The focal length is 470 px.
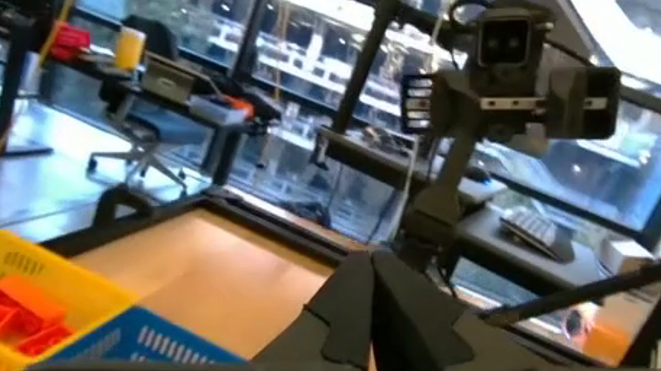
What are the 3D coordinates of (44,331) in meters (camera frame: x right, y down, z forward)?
(-0.226, 0.115, 0.363)

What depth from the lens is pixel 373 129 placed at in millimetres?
1473

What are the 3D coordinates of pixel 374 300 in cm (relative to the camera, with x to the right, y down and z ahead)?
(0.8, 2.1, 8.4)

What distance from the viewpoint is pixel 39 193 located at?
259.3 cm

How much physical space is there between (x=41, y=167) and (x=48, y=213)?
2.238 feet

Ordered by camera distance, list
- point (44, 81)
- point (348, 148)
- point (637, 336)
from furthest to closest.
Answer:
point (44, 81)
point (348, 148)
point (637, 336)

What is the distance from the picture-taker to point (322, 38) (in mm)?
3606

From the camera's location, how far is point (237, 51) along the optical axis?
3.73m

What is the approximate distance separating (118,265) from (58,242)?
0.225 ft

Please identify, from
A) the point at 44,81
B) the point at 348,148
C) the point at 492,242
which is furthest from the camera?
the point at 44,81

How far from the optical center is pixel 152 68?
2159 millimetres

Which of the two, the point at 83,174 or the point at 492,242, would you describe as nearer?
the point at 492,242

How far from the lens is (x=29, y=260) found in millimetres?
411

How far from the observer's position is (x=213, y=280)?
59.7 cm

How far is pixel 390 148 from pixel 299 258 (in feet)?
2.08

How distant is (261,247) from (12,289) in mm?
406

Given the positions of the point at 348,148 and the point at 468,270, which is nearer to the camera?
the point at 468,270

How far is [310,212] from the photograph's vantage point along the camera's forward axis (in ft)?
11.13

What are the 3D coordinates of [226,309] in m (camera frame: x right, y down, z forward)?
(-0.122, 0.145, 0.545)

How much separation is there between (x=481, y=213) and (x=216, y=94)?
4.654ft

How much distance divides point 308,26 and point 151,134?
4.697 feet

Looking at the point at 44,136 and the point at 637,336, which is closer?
the point at 637,336

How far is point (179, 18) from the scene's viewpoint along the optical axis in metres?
3.77
